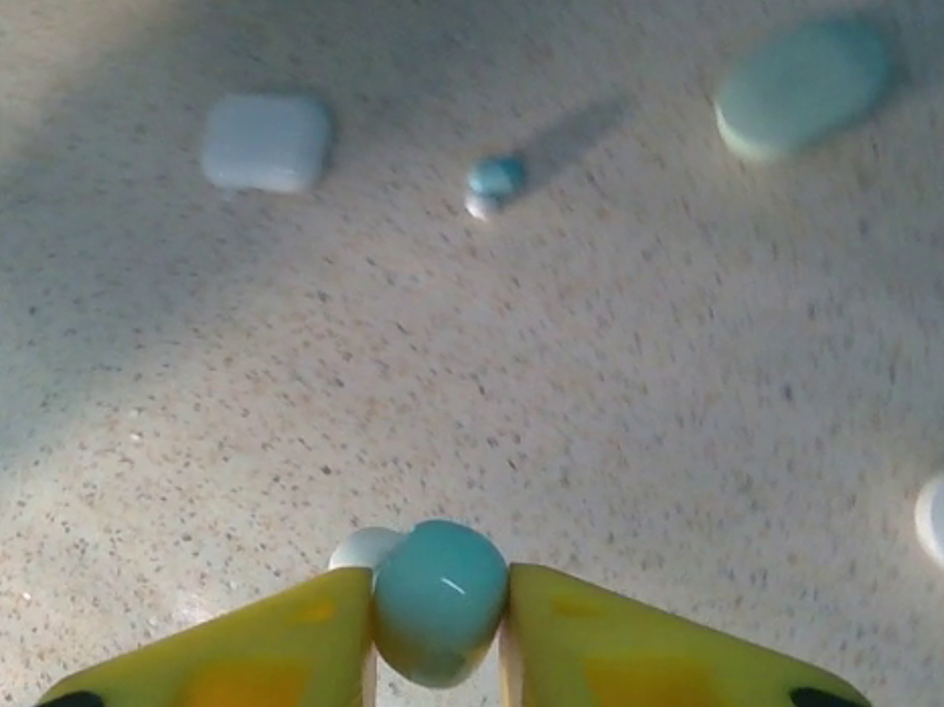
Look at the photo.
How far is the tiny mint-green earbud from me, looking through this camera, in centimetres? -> Estimated at 8.1 cm.
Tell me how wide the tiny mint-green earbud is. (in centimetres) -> It measures about 1.4 cm.
